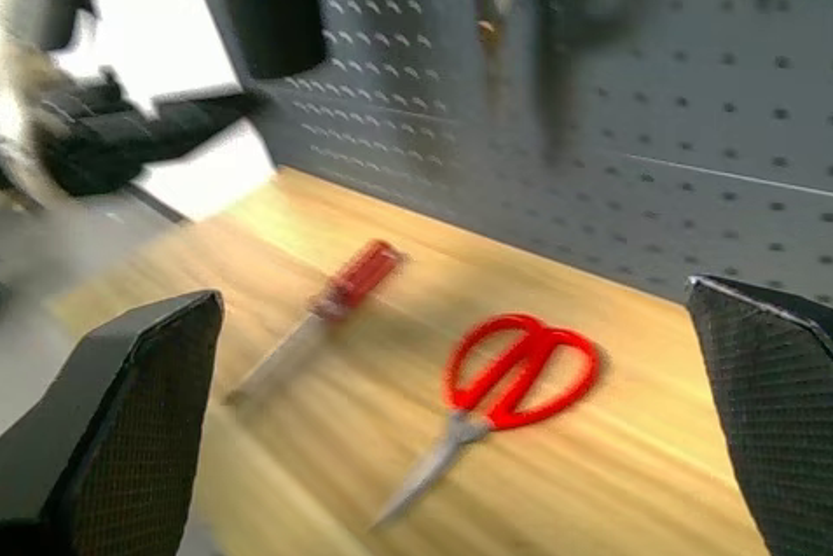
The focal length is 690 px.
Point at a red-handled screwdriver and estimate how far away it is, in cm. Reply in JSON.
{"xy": [378, 261], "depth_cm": 54.1}
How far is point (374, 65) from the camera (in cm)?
53.0
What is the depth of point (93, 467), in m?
0.063
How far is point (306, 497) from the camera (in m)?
0.391
